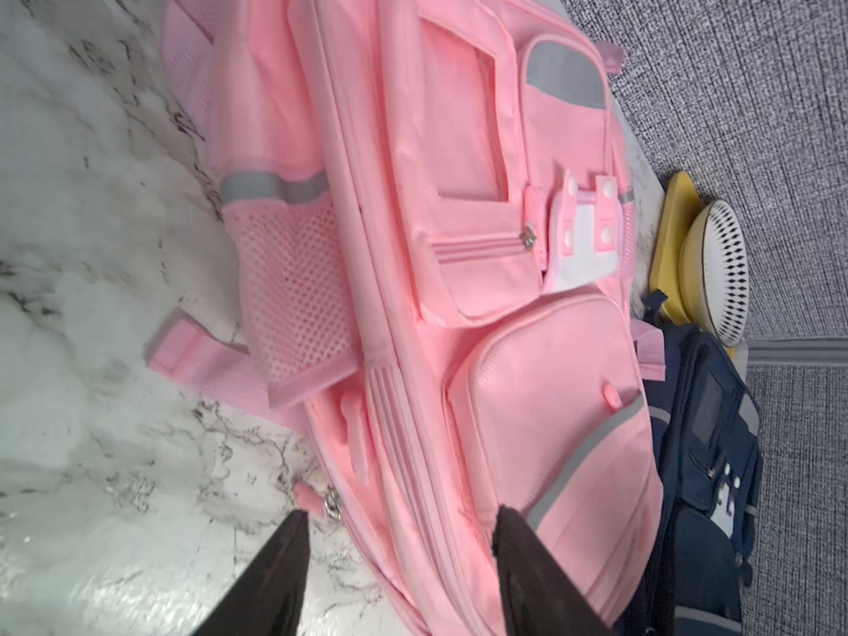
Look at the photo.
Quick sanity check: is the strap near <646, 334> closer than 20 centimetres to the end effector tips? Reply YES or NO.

NO

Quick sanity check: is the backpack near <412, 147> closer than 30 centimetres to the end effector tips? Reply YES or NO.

YES

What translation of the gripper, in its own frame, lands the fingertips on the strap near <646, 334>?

27.5 centimetres right, then 9.8 centimetres down, then 27.4 centimetres forward

